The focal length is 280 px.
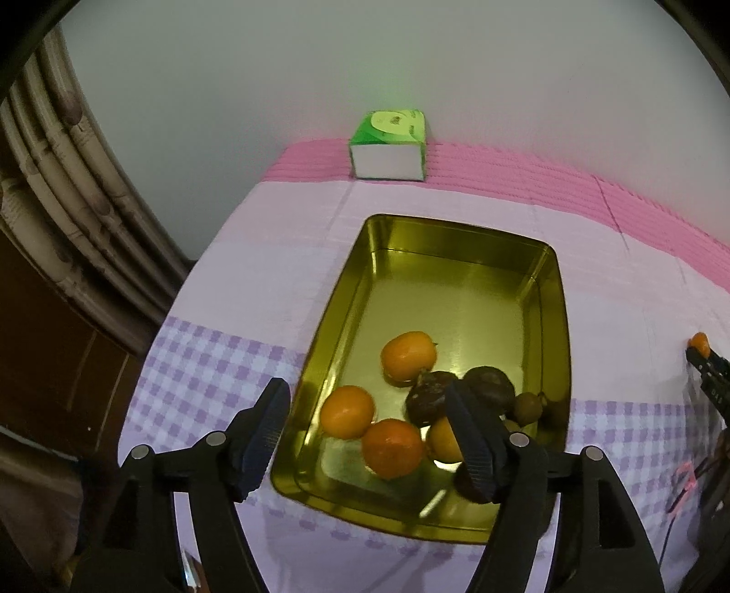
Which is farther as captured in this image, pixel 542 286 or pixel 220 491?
pixel 542 286

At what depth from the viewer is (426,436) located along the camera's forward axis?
0.577 ft

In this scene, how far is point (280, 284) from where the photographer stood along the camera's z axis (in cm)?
27.3

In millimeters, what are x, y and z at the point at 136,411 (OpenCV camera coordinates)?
(-247, 111, 211)

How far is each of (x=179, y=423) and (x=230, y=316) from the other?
0.395 ft

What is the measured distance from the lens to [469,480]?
0.148m

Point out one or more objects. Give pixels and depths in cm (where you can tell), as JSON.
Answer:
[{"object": "green tissue box", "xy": [388, 146], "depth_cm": 30.5}, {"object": "gold tin", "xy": [559, 319], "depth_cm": 18.0}, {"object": "curtain", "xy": [68, 205]}]

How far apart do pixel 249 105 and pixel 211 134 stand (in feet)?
0.445

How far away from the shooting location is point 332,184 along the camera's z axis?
0.360m

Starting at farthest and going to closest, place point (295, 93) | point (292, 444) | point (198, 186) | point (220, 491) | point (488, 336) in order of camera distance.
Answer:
point (198, 186), point (295, 93), point (488, 336), point (292, 444), point (220, 491)

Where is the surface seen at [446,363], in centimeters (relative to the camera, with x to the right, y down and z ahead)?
(6.3, 4.3, 21.3)

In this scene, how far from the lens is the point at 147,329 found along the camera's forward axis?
0.827 m

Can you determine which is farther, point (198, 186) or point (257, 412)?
point (198, 186)

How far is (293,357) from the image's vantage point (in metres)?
0.228

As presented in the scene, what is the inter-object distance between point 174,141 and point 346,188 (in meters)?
0.525

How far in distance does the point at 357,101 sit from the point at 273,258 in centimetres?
30.6

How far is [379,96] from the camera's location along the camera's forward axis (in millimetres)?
354

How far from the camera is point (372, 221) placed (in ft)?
0.791
